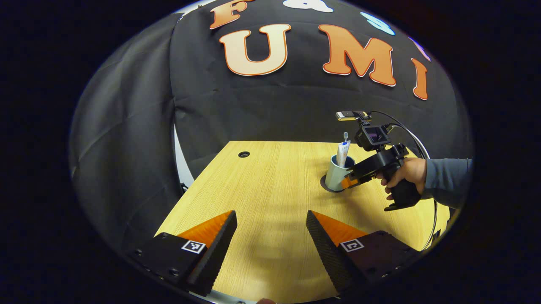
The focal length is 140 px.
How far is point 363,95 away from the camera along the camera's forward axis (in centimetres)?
47.6

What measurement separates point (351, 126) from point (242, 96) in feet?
1.925

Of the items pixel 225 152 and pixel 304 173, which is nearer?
pixel 304 173

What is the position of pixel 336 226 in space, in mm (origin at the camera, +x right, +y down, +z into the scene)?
(65, 80, 104)

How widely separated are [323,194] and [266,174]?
23.6 centimetres

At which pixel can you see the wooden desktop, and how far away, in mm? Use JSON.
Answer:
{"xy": [270, 185], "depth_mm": 466}

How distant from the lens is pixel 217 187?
1.528 feet

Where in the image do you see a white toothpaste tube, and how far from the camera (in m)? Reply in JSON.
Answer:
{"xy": [342, 153], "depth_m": 0.344}

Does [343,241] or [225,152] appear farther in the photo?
[225,152]

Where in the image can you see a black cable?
(417, 145)

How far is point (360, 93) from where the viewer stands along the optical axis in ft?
1.550

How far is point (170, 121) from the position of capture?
21.90 inches

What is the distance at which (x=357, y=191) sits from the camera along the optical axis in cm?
39.0

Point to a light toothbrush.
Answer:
(345,136)

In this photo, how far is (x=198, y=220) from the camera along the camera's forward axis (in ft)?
1.066

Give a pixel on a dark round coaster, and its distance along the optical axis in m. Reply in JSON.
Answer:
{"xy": [323, 183], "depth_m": 0.452}

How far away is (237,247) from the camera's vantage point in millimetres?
260

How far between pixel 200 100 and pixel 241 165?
0.443 meters

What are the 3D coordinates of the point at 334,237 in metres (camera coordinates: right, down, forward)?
(0.056, 0.081, 0.085)

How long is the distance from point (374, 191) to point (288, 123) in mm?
526

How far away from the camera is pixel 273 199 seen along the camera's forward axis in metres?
0.411

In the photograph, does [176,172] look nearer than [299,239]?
No
